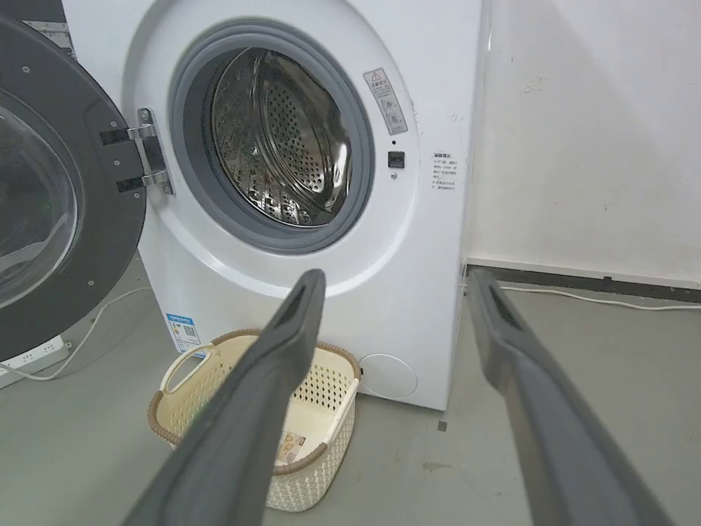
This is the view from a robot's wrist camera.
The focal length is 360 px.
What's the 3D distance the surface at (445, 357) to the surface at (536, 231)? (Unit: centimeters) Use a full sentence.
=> As the crow flies, the surface at (445, 357) to the surface at (536, 231) is 57.6 cm.
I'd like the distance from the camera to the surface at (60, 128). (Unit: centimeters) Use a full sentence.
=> The depth of the surface at (60, 128) is 50.6 cm.
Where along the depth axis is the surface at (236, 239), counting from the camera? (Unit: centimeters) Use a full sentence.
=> Seen from the camera, the surface at (236, 239) lies at a depth of 64.9 cm.
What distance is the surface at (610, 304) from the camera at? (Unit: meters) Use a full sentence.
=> From the viewpoint of this photo, the surface at (610, 304) is 0.921 m away.
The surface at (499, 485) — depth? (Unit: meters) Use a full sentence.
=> Relative to the camera, the surface at (499, 485) sits at a depth of 0.552 m.
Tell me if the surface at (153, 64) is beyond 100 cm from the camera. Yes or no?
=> No
